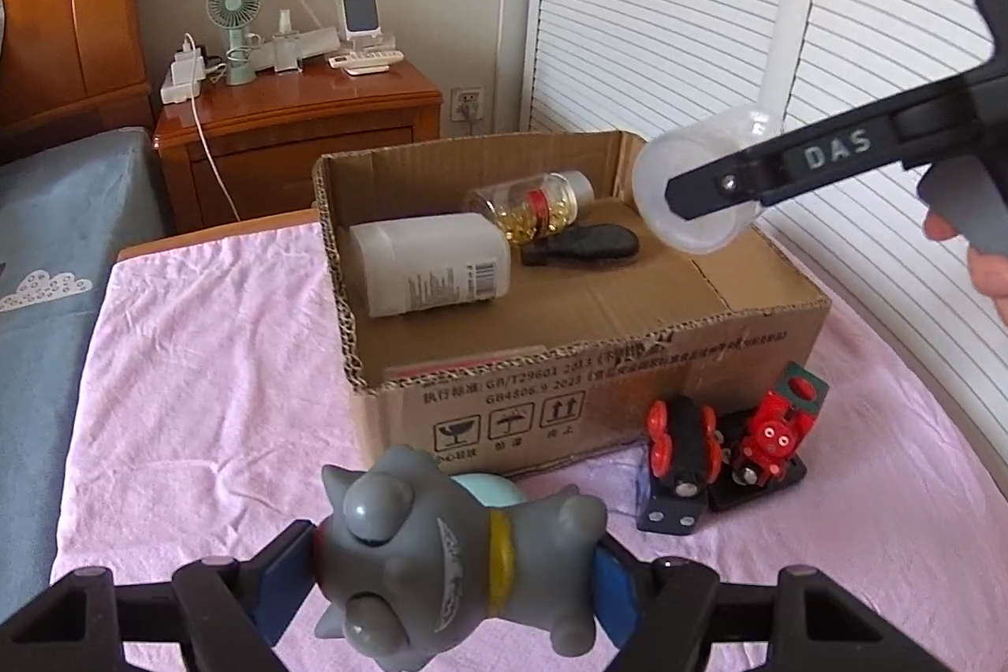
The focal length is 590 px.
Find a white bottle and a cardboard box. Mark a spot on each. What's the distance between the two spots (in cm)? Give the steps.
White bottle: pixel (434, 259), depth ≈ 31.5 cm
Cardboard box: pixel (553, 373), depth ≈ 23.6 cm
Difference across the image ≈ 8.1 cm
Depth difference = 31.5 - 23.6 = 7.9 cm
Total distance = √(difference across the image² + depth difference²) = √(8.1² + 7.9²) = 11.3 cm
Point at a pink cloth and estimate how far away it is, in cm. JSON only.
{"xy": [215, 394], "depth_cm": 32.1}
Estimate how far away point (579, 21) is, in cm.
98.8
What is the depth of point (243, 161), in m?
0.847
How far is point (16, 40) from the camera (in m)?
0.686
